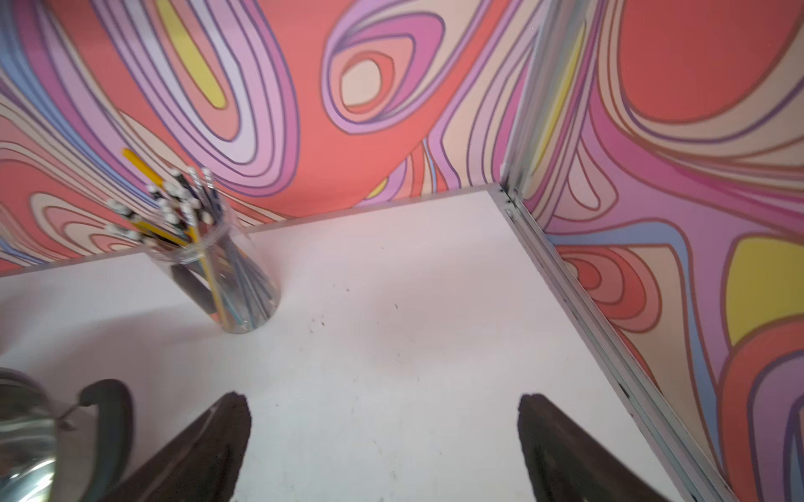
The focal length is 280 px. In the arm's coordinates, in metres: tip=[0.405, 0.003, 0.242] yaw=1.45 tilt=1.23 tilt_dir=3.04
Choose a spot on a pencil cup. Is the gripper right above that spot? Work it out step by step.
Pencil cup: pixel (216, 270)
Where the gripper would land: (400, 492)
Gap right in the picture ≈ -0.186 m
Gap up in the picture ≈ 0.157 m
Picture right, in the arm's axes = (cos(yaw), sin(yaw)) = (cos(1.45), sin(1.45)) = (0.121, 0.993)
Picture up, in the arm's axes = (-sin(yaw), cos(yaw)) = (-0.993, 0.121)
Move = gap right × picture right + gap up × picture up = -0.186 × (0.121, 0.993) + 0.157 × (-0.993, 0.121) = (-0.178, -0.166) m
Target = tip + move = (0.405, 0.003) + (-0.178, -0.166) = (0.227, -0.163) m
Distance to move = √((-0.178)² + (-0.166)²) = 0.243 m
Lined up (within 0.02 m)? 0.243 ≥ 0.02, so no
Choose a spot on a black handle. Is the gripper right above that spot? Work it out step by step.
Black handle: pixel (107, 393)
Where the gripper would land: (400, 492)
Gap right in the picture ≈ -0.205 m
Gap up in the picture ≈ 0.038 m
Picture right, in the arm's axes = (cos(yaw), sin(yaw)) = (cos(1.45), sin(1.45)) = (0.121, 0.993)
Picture up, in the arm's axes = (-sin(yaw), cos(yaw)) = (-0.993, 0.121)
Move = gap right × picture right + gap up × picture up = -0.205 × (0.121, 0.993) + 0.038 × (-0.993, 0.121) = (-0.063, -0.199) m
Target = tip + move = (0.405, 0.003) + (-0.063, -0.199) = (0.342, -0.196) m
Distance to move = √((-0.063)² + (-0.199)²) = 0.209 m
Lined up (within 0.02 m)? 0.209 ≥ 0.02, so no
